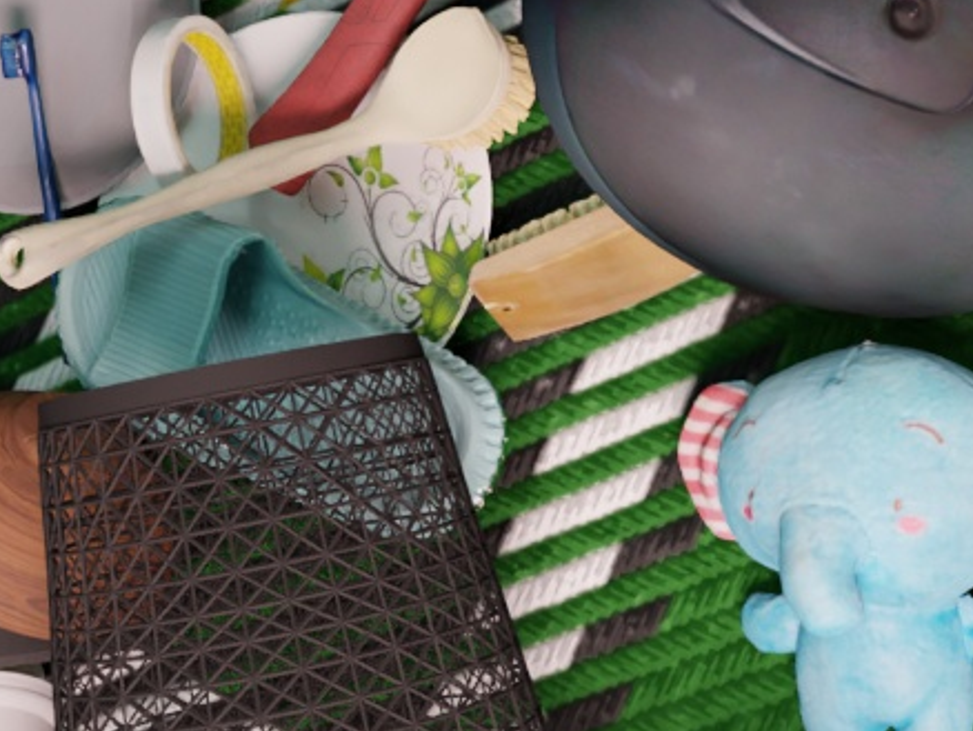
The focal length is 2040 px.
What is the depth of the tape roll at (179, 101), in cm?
101.5
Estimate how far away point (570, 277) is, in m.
0.93
